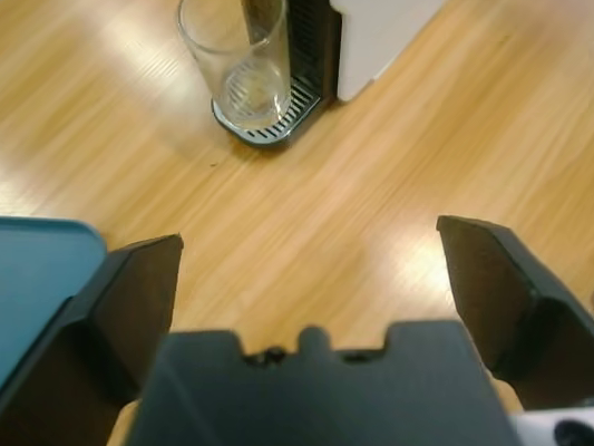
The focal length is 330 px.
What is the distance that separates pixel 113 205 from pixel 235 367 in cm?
30.8

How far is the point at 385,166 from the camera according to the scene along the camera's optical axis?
0.310 meters

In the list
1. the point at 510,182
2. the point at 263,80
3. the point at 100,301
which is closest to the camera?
the point at 100,301

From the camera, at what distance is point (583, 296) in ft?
0.850

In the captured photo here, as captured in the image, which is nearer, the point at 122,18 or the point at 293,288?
the point at 293,288

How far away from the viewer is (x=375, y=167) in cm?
31.0

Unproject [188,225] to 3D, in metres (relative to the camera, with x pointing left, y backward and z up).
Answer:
(0.097, -0.302, -0.003)

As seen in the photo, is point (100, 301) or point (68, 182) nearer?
point (100, 301)

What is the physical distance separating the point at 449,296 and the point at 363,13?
224mm

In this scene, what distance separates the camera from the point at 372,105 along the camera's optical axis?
333mm

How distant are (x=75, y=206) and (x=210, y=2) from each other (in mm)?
208

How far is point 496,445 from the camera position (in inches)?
1.48

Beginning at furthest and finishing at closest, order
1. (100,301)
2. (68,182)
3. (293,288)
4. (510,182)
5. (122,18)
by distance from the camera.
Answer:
(122,18) > (68,182) > (510,182) > (293,288) > (100,301)

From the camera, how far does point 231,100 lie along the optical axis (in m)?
0.270

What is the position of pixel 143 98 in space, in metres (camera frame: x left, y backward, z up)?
(0.153, -0.351, 0.122)

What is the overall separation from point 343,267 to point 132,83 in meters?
0.283

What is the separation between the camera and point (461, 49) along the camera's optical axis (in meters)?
0.351

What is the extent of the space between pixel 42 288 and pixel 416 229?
0.325 m

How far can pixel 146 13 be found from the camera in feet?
1.277

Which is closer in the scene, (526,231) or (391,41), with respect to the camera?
(526,231)

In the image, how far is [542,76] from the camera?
334mm

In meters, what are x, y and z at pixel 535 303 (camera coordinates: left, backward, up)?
(-0.053, -0.069, -0.018)

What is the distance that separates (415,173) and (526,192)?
10.0 centimetres
